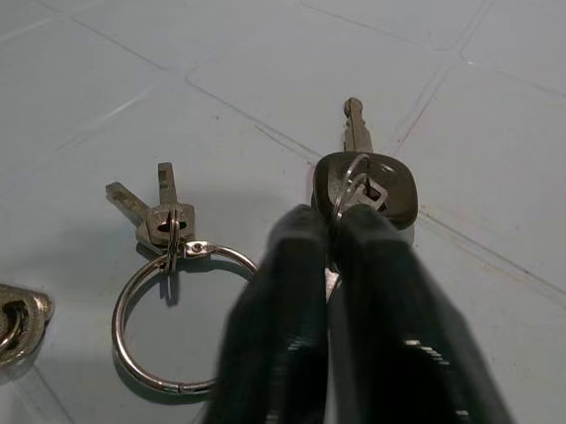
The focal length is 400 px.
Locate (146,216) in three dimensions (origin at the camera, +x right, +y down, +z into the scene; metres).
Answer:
(-0.041, 0.001, 0.122)

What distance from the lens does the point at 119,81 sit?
0.186 metres

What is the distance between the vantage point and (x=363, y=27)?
223 millimetres

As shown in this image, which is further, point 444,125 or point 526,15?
point 526,15

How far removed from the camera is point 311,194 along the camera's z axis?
0.434 ft

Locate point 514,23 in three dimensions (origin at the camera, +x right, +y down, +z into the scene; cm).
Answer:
(13.3, -10.8, 22.4)

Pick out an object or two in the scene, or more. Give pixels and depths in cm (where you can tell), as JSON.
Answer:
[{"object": "black-headed key", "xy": [367, 188], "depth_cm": 12.9}, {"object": "large ring", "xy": [171, 311]}]

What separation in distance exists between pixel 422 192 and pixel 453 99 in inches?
2.51

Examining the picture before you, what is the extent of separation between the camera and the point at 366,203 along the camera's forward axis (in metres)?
0.126

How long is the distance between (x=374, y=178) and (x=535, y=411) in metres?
0.076

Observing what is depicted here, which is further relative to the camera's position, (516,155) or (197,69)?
(197,69)

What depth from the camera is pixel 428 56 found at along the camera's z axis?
0.199 m

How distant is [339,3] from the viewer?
0.811 feet

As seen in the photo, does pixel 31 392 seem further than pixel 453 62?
No

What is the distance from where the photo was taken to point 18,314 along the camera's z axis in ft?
0.349

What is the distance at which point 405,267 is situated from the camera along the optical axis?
0.247 feet

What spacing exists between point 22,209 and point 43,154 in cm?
2.8

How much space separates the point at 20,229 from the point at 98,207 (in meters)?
0.023
